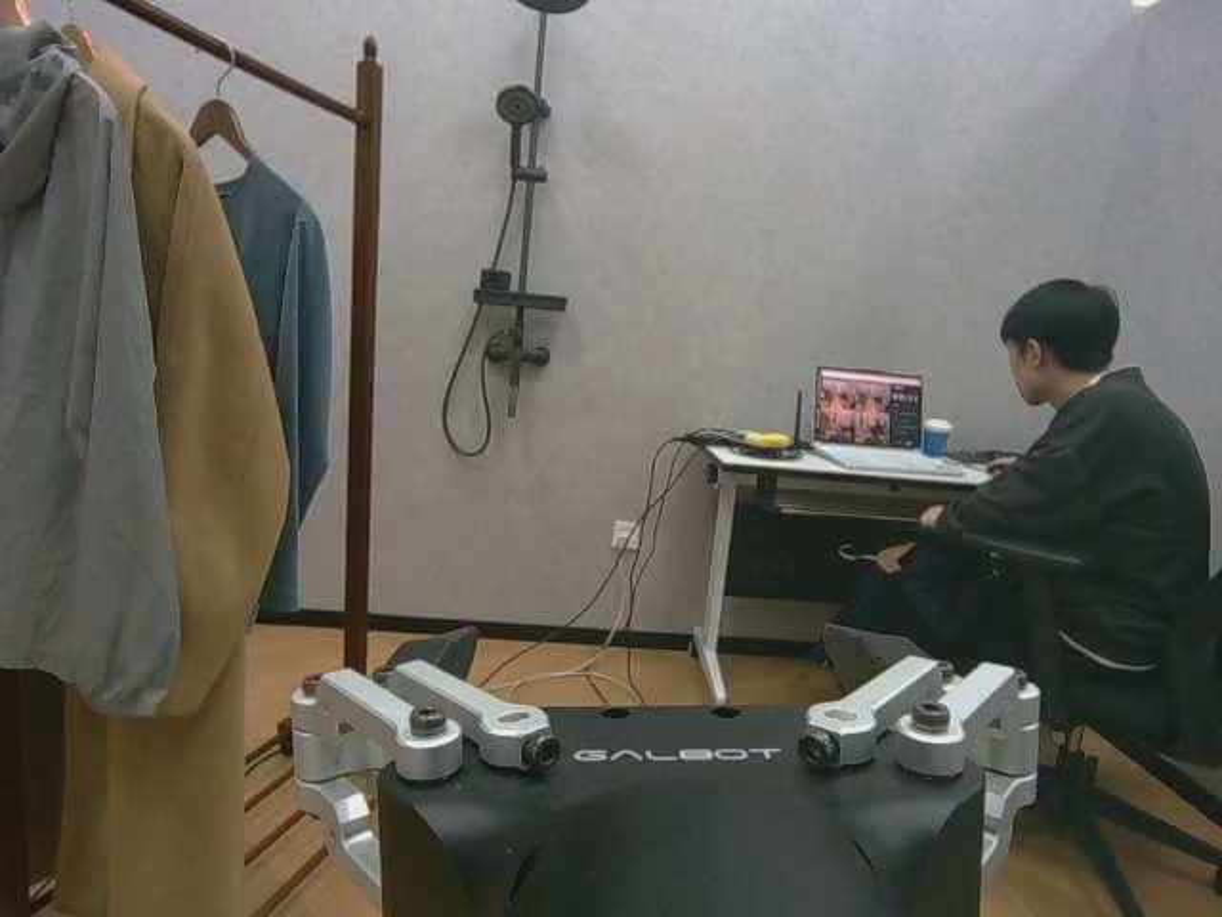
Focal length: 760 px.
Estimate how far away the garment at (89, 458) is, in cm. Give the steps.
Real size ≈ 60.5 cm
Edge pixels: (89, 81), (89, 702)
Size in the image = 702 - 81 = 621 px
Distance from the camera = focal length * real size / size in the image = 760 * 60.5 / 621 = 74.0 cm
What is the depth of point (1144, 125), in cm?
221.9
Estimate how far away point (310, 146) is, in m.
2.18
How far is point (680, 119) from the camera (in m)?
2.23
